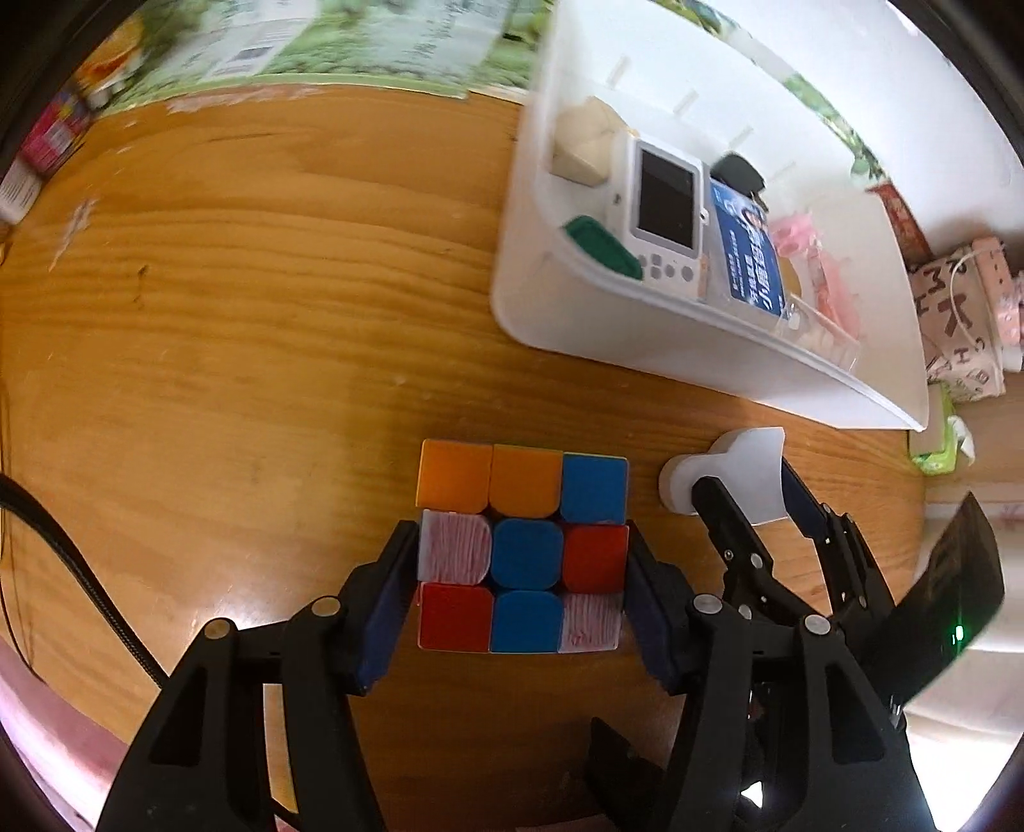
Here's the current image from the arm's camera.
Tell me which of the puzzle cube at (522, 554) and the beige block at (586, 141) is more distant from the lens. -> The beige block, I'd say.
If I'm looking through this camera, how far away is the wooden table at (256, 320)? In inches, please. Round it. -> Estimated at 5 in.
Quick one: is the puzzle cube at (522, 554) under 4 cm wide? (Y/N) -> Y
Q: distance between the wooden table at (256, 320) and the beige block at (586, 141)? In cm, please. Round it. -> Approximately 18 cm.
